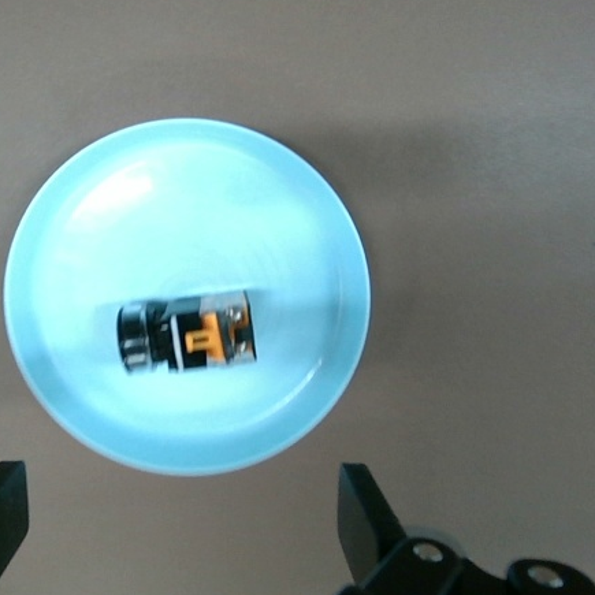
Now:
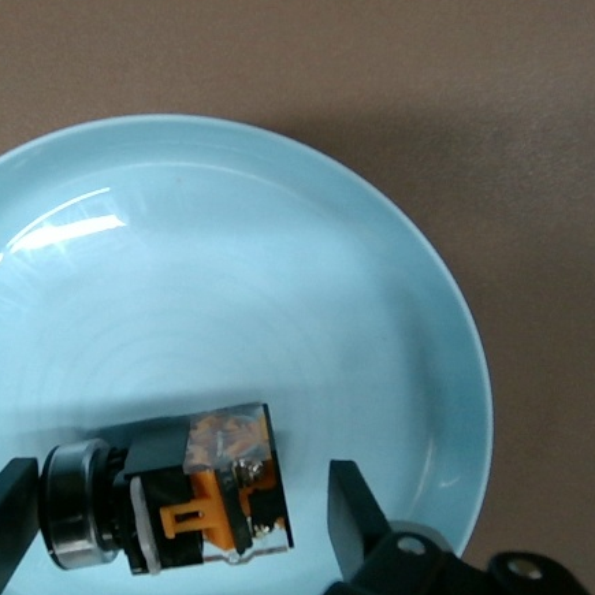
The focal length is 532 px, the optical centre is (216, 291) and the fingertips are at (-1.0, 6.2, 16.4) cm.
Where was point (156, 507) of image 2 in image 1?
[183, 333]
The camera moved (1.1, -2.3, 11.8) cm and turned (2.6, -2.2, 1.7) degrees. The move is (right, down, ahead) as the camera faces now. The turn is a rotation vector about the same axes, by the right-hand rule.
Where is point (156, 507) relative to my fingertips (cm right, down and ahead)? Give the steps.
Match in image 1: (183, 333)
Lens distortion: small
With the camera's turn undone = (183, 333) rotated by (-2.6, 2.2, -1.7) degrees = (205, 358)
Shift in y = 358 − 507 = -149 px
Pixels from centre = 358 − 291 = 67 px
Depth = (focal length × move down − pixels from centre × move ahead) ÷ shift = (532 × (-2.3) − 67 × 11.8) ÷ (-149) = (-1223.6 − 790.6) ÷ (-149) = -2014.2 ÷ (-149) = 13.5 cm
Right of the camera = (x − centre x) × depth ÷ focal length = (156 − 216) × 13.5 ÷ 532 = -1.5 cm
Down from the camera = (y − centre y) × depth ÷ focal length = (507 − 291) × 13.5 ÷ 532 = 5.5 cm
From the fingertips = (right, down, depth) − fingertips = (-1.5, 5.5, 13.5) − (-1.0, 6.2, 16.4) = (-0.5, -0.7, -2.9) cm
Between the fingers? maybe
